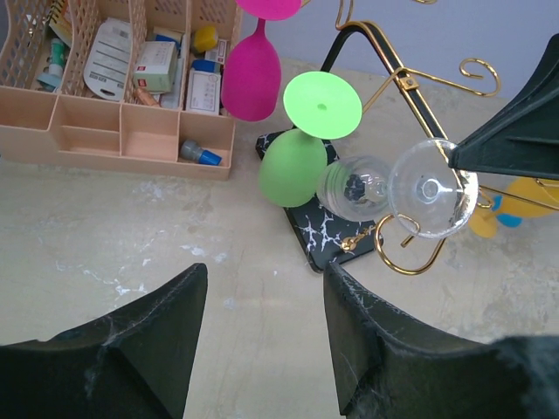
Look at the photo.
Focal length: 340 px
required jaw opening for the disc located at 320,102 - 7 cm
